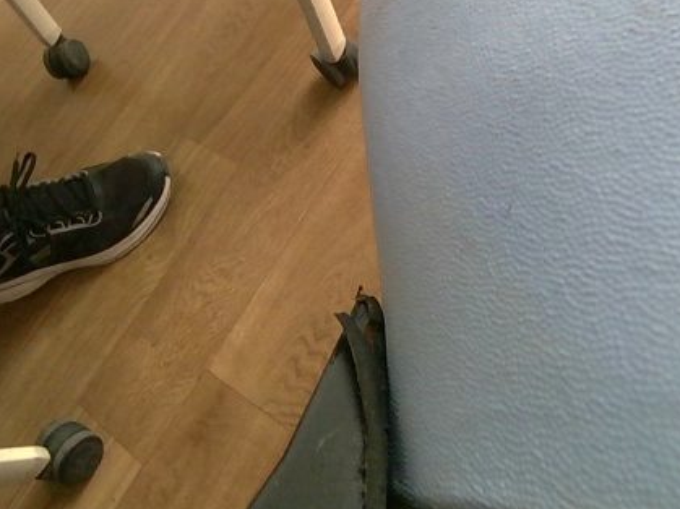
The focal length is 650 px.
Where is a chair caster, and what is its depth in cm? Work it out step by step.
Pixel: (73, 448)
Endpoints: (70, 420), (70, 483)
Span in the image = 483 - 420 = 63 px
Real span ~ 5.7 cm
Depth = focal length * real span / span in the image = 650 * 5.7 / 63 = 58.8 cm
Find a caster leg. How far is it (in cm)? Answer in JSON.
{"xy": [67, 59], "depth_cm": 86.3}
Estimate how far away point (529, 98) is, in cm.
6.3
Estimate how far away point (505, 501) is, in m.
0.061
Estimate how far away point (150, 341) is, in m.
0.676
